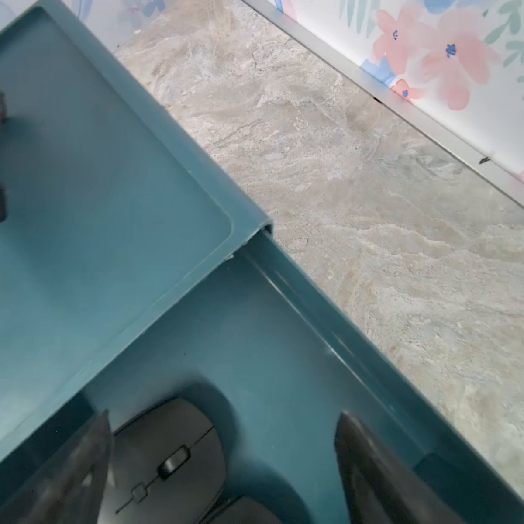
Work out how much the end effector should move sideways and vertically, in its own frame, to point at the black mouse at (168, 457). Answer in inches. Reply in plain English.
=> In the tool frame, pointing the fingers straight at the black mouse at (168, 457) calls for a shift of 1.4 in left and 2.7 in down.
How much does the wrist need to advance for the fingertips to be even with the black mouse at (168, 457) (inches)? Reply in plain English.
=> Ignoring sideways offset, the black mouse at (168, 457) is ahead of the fingertips along the gripper's pointing direction by 1.3 in.
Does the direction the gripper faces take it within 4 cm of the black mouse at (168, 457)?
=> Nope.
